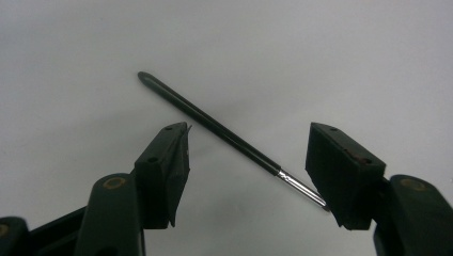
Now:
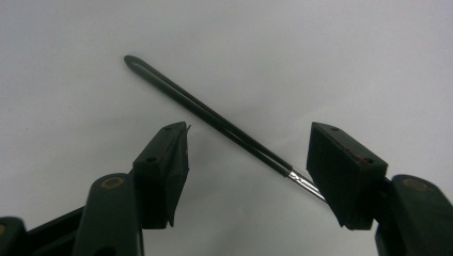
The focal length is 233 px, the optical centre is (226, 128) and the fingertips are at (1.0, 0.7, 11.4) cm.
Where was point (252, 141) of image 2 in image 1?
[244, 144]
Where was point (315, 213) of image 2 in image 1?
[304, 211]
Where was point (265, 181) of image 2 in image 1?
[257, 180]
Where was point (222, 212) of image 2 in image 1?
[220, 210]
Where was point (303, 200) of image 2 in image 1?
[292, 197]
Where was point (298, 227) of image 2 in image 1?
[289, 224]
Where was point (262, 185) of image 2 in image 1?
[255, 183]
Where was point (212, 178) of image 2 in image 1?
[210, 178]
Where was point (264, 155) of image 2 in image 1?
[255, 156]
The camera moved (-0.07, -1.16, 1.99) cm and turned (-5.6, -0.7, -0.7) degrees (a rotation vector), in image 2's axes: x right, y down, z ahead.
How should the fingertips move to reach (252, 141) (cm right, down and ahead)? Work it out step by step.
Match in image 1: (244, 144)
Lens distortion: small
With the camera's turn undone = (244, 144) rotated by (5.6, 0.7, 0.7) degrees = (247, 121)
Disparity in y = 121 - 141 = -20 px
Pixels from centre = 121 - 128 = -7 px
Depth = (focal length * move down - pixels from centre * move ahead) / disparity = (233 * (-1.16) - (-7) * 1.99) / (-20) = (-270.28 - (-13.93)) / (-20) = -256.35 / (-20) = 12.8 cm
Right of the camera = (x - centre x) * depth / focal length = (252 - 226) * 12.8 / 233 = 1.4 cm
Down from the camera = (y - centre y) * depth / focal length = (141 - 128) * 12.8 / 233 = 0.7 cm
From the fingertips = (right, down, depth) - fingertips = (1.4, 0.7, 12.8) - (1.0, 0.7, 11.4) = (0.4, 0.0, 1.4) cm
Between the fingers? maybe
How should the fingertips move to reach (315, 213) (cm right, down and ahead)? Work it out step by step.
Match in image 1: (304, 211)
Lens distortion: small
With the camera's turn undone = (304, 211) rotated by (5.6, 0.7, 0.7) degrees = (304, 187)
Disparity in y = 187 - 213 = -26 px
Pixels from centre = 187 - 128 = 59 px
Depth = (focal length * move down - pixels from centre * move ahead) / disparity = (233 * (-1.16) - 59 * 1.99) / (-26) = (-270.28 - 117.41) / (-26) = -387.69 / (-26) = 14.9 cm
Right of the camera = (x - centre x) * depth / focal length = (315 - 226) * 14.9 / 233 = 5.7 cm
Down from the camera = (y - centre y) * depth / focal length = (213 - 128) * 14.9 / 233 = 5.4 cm
From the fingertips = (right, down, depth) - fingertips = (5.7, 5.4, 14.9) - (1.0, 0.7, 11.4) = (4.7, 4.7, 3.5) cm
Between the fingers? no
